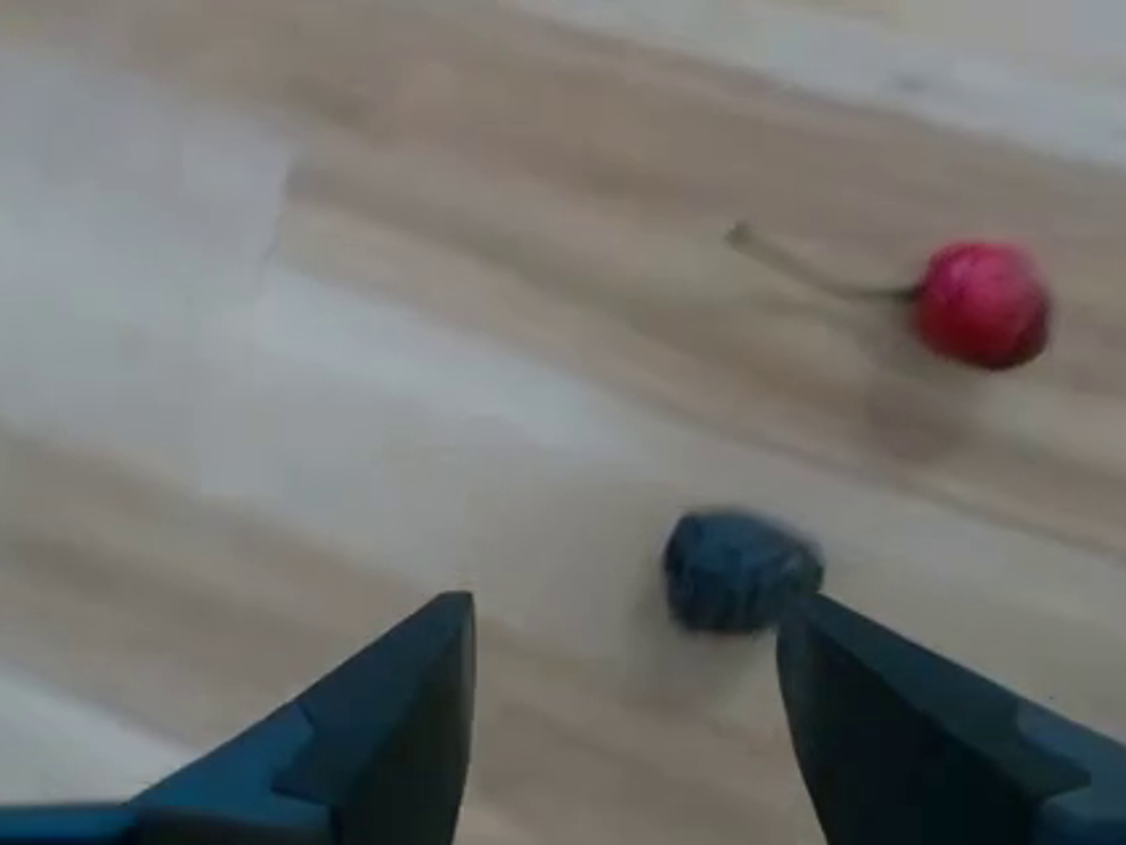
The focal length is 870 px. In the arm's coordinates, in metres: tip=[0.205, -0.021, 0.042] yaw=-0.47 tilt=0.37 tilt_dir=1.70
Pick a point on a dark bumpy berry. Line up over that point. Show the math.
Dark bumpy berry: at (743, 568)
Spot straight below the gripper: (666, 568)
Error right in the image: about 0.014 m
Error up in the image: about 0.001 m
Image right, in the arm's axes = (cos(yaw), sin(yaw)) = (cos(-0.47), sin(-0.47)) = (0.892, -0.453)
Image up, in the arm's axes = (-sin(yaw), cos(yaw)) = (0.453, 0.892)
Move = error right * image right + error up * image up = 0.014 * (0.892, -0.453) + 0.001 * (0.453, 0.892) = (0.013, -0.005) m
Goal = tip + move = (0.205, -0.021) + (0.013, -0.005) = (0.218, -0.026) m
Distance to move = sqrt(0.013^2 + (-0.005)^2) = 0.014 m
Lined up to begin with (within 0.02 m)? 0.014 < 0.02, so yes
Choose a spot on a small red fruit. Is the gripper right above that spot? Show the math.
Small red fruit: at (984, 303)
Spot straight below the gripper: (666, 568)
Error right in the image: about 0.052 m
Error up in the image: about 0.047 m
Image right, in the arm's axes = (cos(yaw), sin(yaw)) = (cos(-0.47), sin(-0.47)) = (0.892, -0.453)
Image up, in the arm's axes = (-sin(yaw), cos(yaw)) = (0.453, 0.892)
Move = error right * image right + error up * image up = 0.052 * (0.892, -0.453) + 0.047 * (0.453, 0.892) = (0.068, 0.018) m
Goal = tip + move = (0.205, -0.021) + (0.068, 0.018) = (0.273, -0.003) m
Distance to move = sqrt(0.068^2 + 0.018^2) = 0.070 m
Lined up (within 0.02 m)? 0.070 >= 0.02, so no
